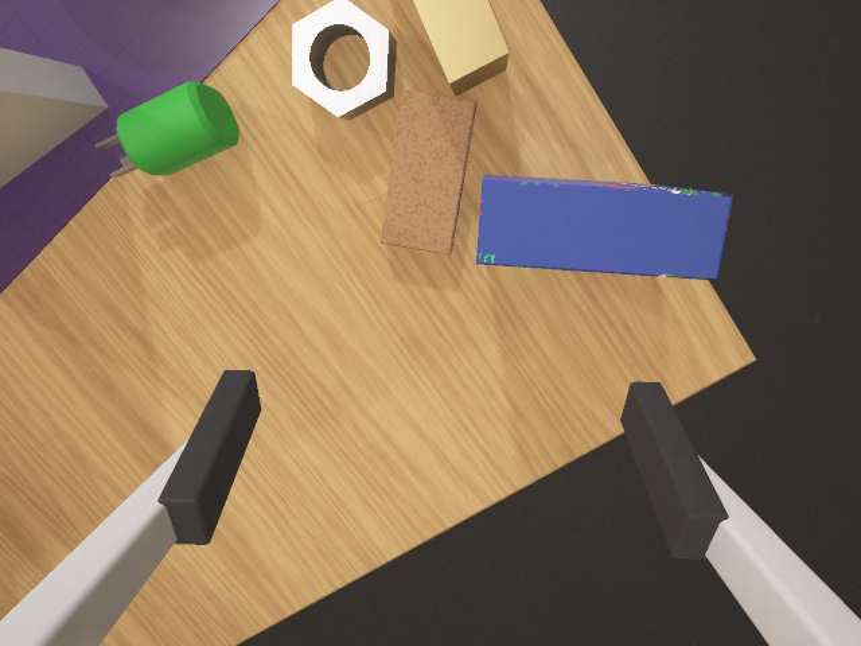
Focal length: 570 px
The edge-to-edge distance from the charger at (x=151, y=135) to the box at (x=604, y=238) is 10.8cm.
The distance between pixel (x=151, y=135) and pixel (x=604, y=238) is 18.1cm.
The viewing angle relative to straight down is 16 degrees.
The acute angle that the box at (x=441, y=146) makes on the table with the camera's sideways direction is 81 degrees.
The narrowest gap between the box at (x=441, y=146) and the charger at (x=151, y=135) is 6.8cm.
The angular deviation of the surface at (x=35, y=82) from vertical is 0 degrees.
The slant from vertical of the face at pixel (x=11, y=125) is 0 degrees.
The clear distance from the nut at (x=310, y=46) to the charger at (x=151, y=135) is 3.4cm.
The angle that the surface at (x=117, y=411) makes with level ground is 0 degrees.
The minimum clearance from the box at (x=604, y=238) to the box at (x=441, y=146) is 0.8cm.
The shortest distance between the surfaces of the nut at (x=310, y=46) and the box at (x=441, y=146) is 0.5cm.
